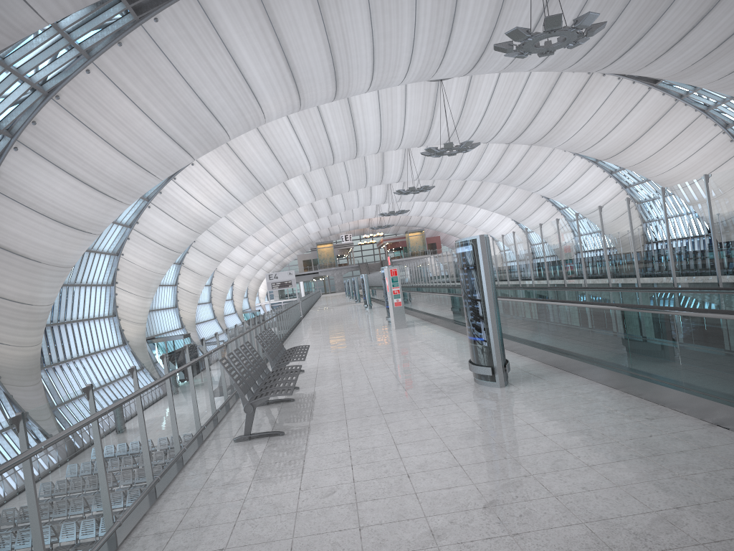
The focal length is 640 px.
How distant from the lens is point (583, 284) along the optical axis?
11.4 metres

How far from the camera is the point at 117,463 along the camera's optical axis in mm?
4659

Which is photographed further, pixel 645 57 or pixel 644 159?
pixel 644 159

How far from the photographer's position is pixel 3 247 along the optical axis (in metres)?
27.5

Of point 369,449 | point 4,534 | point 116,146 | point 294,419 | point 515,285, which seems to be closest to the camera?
point 4,534

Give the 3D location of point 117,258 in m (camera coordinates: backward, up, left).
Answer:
(-44.79, 1.19, 17.55)

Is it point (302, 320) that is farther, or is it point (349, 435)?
point (302, 320)

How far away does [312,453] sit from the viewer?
232 inches

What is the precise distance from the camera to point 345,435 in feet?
21.0

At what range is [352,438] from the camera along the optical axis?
625 centimetres

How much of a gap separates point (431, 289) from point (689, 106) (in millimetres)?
30036

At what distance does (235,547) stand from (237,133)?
31.1 metres

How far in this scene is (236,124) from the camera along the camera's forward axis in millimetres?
31483

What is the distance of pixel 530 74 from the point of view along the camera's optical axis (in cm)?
4344

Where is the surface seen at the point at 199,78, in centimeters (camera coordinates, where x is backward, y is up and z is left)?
(-2694, 834, 709)

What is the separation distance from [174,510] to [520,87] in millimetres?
44090

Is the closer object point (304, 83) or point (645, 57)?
point (304, 83)

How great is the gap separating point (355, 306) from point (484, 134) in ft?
64.1

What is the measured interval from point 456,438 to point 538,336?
4252mm

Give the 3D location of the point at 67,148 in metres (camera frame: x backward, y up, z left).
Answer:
(-26.46, 5.30, 12.46)

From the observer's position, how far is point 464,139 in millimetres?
51623

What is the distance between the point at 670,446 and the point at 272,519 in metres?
2.93

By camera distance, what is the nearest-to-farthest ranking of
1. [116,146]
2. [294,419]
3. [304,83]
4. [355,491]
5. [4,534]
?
1. [4,534]
2. [355,491]
3. [294,419]
4. [116,146]
5. [304,83]
